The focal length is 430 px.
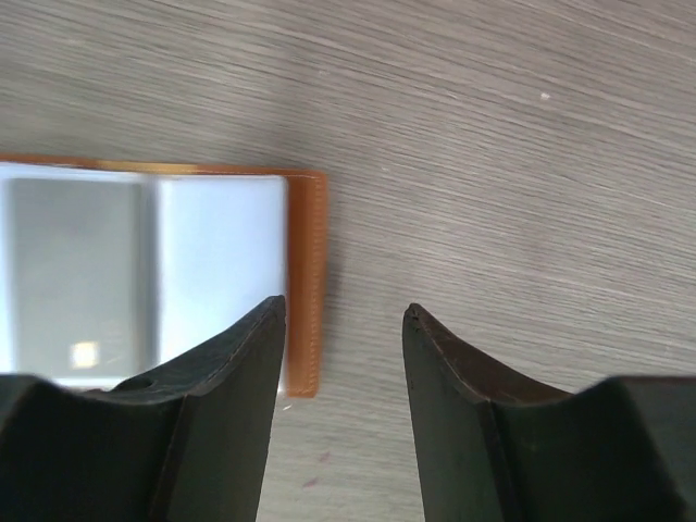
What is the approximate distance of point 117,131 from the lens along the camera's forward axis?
186mm

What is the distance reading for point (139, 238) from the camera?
0.180 meters

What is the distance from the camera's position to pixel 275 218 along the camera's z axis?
0.183 metres

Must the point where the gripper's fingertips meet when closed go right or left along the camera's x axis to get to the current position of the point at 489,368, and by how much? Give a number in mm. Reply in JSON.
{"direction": "right", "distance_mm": 32}

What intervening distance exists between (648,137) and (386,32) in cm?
15.0

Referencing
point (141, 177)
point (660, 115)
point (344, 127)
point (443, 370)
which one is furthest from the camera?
point (660, 115)

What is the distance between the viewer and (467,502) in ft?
0.245

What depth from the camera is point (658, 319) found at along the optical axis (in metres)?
0.237

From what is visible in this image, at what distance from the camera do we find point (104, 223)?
17.8cm

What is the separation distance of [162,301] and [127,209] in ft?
0.137

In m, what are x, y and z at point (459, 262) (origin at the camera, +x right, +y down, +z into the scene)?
(0.056, 0.001, 0.216)

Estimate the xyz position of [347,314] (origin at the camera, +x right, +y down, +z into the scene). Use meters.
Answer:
(-0.001, 0.027, 0.210)

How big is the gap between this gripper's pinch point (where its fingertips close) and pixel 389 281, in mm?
66

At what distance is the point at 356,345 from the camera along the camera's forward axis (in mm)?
212

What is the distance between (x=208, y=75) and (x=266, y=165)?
47 millimetres

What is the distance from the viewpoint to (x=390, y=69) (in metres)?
0.201

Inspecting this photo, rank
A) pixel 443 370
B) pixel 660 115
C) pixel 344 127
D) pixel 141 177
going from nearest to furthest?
pixel 443 370 → pixel 141 177 → pixel 344 127 → pixel 660 115

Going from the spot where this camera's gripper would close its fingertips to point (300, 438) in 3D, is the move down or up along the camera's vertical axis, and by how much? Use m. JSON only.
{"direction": "down", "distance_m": 0.072}

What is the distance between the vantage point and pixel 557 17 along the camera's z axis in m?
0.211

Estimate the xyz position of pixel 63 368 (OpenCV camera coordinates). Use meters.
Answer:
(-0.123, 0.046, 0.182)

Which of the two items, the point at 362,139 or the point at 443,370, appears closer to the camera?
the point at 443,370

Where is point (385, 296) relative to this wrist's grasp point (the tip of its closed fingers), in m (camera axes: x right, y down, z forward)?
(0.021, 0.000, 0.063)

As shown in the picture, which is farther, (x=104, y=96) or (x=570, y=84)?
(x=570, y=84)

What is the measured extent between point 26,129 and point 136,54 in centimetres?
5.7

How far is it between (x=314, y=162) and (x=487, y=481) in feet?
0.533

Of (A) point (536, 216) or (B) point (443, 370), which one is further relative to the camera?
(A) point (536, 216)

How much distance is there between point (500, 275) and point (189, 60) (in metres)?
0.181
